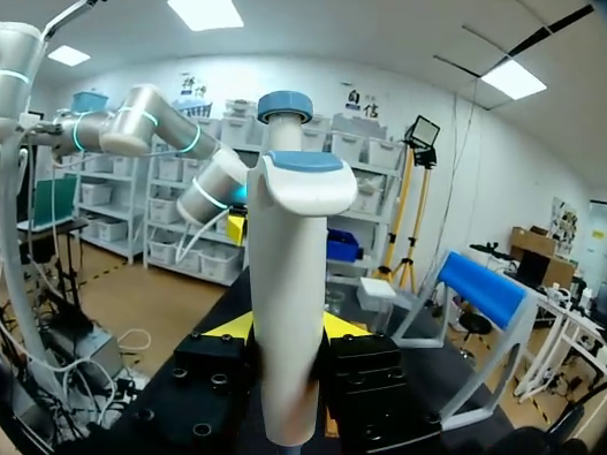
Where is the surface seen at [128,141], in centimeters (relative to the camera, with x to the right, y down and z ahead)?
(-41.5, -20.8, 44.3)

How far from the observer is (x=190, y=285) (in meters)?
2.147

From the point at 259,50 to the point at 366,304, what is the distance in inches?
112.09

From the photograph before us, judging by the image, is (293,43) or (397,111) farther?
(397,111)

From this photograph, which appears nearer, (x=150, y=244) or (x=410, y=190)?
(x=150, y=244)

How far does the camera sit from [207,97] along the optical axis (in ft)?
7.879

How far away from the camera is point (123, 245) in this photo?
7.487 ft

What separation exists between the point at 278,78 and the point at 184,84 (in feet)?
3.917

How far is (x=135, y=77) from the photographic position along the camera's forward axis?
2.366 m

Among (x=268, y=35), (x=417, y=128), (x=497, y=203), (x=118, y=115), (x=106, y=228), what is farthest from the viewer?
(x=497, y=203)

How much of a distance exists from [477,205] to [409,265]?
1367 millimetres

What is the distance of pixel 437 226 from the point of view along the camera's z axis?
99.03 inches

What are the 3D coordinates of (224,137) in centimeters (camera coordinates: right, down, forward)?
(-72.0, -82.5, 203.7)

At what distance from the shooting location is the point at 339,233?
2501 mm

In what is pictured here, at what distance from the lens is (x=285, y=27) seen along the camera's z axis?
5.757 feet

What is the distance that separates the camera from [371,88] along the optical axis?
2319 mm

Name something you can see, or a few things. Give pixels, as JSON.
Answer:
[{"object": "pipette", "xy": [290, 303]}]

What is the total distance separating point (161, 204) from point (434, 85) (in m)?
3.325
